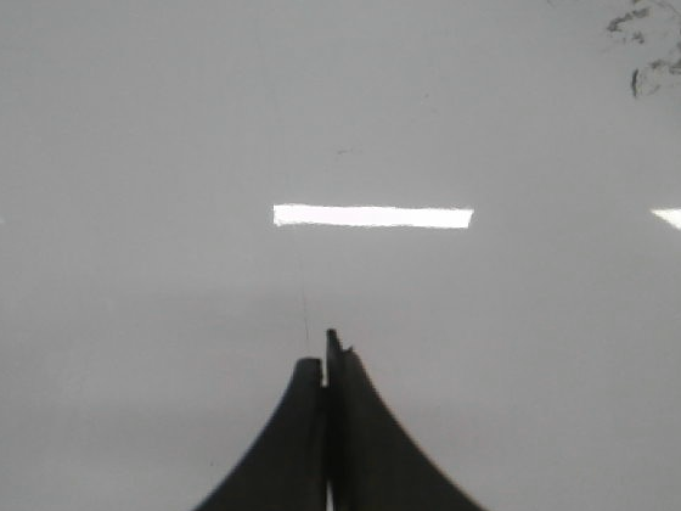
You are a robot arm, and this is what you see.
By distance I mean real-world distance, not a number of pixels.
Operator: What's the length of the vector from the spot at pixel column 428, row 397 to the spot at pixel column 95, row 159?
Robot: 217 millimeters
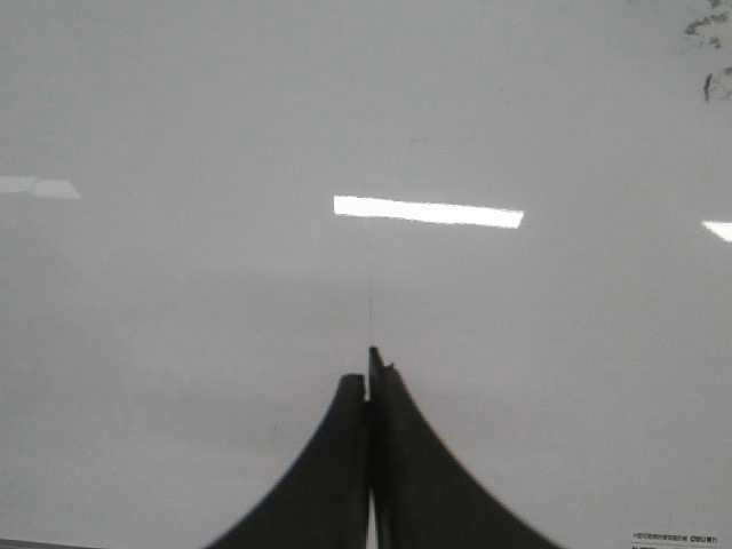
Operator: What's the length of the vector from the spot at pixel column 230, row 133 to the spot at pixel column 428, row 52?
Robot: 120 millimeters
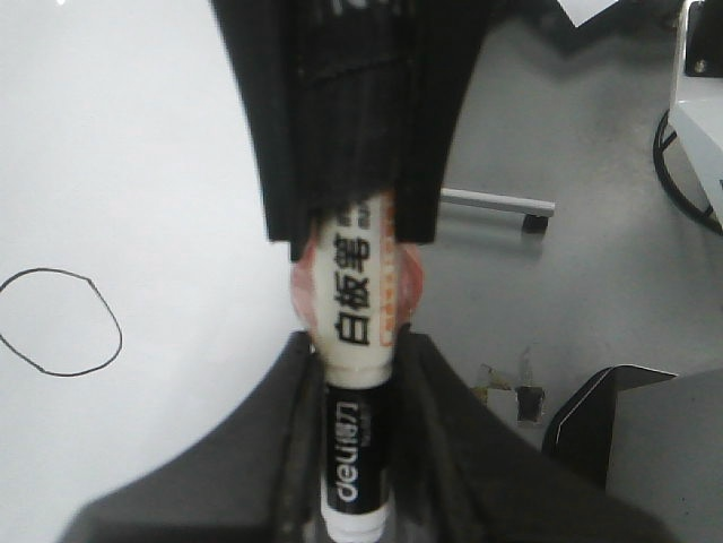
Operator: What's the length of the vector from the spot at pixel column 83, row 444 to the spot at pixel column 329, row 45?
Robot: 351 millimeters
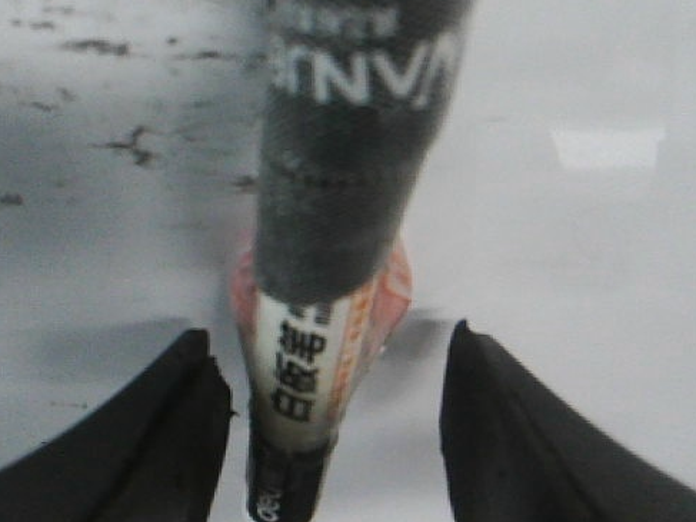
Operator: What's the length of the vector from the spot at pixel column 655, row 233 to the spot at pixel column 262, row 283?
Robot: 74 millimeters
